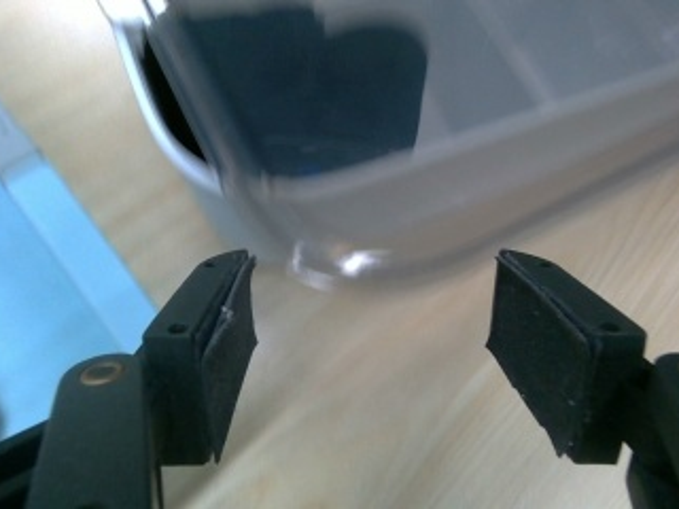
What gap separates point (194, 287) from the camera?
0.081m

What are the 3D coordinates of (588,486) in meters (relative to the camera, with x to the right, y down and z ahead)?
(0.095, 0.089, 0.177)

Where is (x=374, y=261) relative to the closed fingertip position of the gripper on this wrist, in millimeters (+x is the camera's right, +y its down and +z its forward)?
(7, -4, 79)

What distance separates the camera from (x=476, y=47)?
0.239 metres

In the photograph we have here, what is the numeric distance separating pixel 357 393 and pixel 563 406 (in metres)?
0.107

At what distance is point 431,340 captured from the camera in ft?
0.615

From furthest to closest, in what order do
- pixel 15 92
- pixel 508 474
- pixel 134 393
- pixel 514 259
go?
pixel 15 92
pixel 508 474
pixel 514 259
pixel 134 393

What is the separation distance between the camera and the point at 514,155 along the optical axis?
0.719 feet

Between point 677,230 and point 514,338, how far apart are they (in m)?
0.183

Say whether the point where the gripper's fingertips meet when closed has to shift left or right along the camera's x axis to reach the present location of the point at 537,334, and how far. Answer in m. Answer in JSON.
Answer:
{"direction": "right", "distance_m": 0.029}

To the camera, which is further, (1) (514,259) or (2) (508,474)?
(2) (508,474)

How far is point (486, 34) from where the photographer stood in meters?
0.243

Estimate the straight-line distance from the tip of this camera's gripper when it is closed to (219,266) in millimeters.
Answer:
39

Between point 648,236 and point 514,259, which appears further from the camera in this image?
point 648,236

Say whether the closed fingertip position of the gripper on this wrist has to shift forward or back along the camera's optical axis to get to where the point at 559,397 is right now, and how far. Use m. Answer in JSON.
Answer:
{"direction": "back", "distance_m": 0.035}

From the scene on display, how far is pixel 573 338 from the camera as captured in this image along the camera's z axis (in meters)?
0.074

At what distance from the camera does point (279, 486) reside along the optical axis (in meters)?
0.162

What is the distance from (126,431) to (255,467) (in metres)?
0.122

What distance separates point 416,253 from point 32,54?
0.645ft

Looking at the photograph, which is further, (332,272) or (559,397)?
(332,272)

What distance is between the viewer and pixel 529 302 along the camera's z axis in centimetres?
8.7

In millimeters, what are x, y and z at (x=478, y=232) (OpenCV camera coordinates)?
(62, -10, 208)

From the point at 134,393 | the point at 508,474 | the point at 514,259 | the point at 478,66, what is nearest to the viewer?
the point at 134,393

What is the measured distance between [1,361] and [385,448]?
143 millimetres

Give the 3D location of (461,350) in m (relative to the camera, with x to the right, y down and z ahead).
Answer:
(0.049, 0.039, 0.188)

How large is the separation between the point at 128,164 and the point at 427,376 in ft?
0.502

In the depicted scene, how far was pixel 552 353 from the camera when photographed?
8.0cm
